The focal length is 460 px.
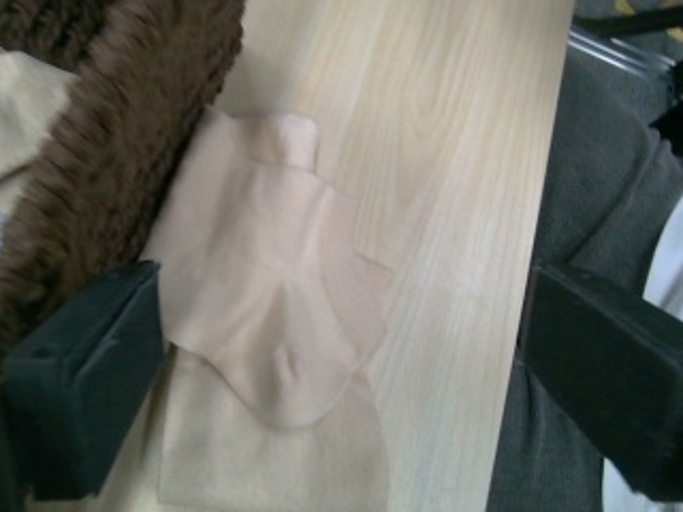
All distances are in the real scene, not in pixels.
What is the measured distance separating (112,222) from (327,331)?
0.356 ft

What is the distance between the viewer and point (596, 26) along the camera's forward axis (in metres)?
1.102

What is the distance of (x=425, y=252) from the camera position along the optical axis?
221 mm

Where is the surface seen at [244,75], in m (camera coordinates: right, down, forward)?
(-0.045, -0.083, 0.210)

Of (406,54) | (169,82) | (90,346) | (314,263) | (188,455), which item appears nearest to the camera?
(90,346)

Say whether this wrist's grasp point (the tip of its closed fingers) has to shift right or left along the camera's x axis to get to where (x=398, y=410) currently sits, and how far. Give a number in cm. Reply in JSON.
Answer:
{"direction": "right", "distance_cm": 2.5}

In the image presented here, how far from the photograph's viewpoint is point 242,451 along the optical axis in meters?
0.173

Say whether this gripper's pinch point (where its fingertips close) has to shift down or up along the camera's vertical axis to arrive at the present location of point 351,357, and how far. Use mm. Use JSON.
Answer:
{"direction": "down", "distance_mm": 35}

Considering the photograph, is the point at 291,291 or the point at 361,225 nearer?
the point at 291,291

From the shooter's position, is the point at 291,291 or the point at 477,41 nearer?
the point at 291,291

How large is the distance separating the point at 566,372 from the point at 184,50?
4.38 inches

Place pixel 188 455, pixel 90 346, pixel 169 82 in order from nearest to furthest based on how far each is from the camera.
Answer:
1. pixel 90 346
2. pixel 169 82
3. pixel 188 455

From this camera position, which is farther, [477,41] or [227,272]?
[477,41]

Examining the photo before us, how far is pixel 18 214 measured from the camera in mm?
68

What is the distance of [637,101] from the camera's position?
116.0 cm

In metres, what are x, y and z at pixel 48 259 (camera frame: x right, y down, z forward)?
(-0.049, 0.001, 0.073)

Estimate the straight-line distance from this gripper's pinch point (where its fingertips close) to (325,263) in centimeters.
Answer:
8.8

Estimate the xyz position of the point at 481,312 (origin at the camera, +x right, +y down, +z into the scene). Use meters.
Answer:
(0.064, 0.026, 0.223)

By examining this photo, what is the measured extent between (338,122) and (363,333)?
9.9 centimetres

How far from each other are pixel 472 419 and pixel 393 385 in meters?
0.040

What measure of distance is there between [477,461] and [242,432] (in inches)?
4.08

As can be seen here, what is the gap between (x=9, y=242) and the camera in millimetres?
67

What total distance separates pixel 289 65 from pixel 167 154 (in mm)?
96

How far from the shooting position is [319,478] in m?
0.181

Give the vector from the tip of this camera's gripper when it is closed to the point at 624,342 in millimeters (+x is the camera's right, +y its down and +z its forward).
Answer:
(44, 5, -41)

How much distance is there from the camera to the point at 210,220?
0.579ft

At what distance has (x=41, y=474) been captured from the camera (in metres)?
0.058
